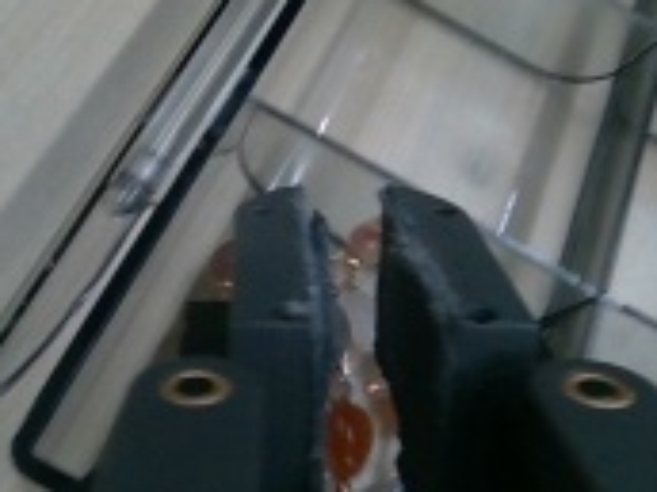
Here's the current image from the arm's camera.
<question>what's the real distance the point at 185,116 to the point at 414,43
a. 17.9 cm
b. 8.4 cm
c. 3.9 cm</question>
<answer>b.</answer>
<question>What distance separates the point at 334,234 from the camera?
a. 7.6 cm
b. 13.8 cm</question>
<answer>b.</answer>
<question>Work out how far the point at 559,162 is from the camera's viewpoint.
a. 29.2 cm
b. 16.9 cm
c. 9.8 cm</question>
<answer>b.</answer>
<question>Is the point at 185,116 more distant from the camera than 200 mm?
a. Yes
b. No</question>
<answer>b.</answer>
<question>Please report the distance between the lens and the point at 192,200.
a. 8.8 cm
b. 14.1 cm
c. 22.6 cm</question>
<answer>b.</answer>
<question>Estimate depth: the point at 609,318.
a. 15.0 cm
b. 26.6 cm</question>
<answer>a.</answer>
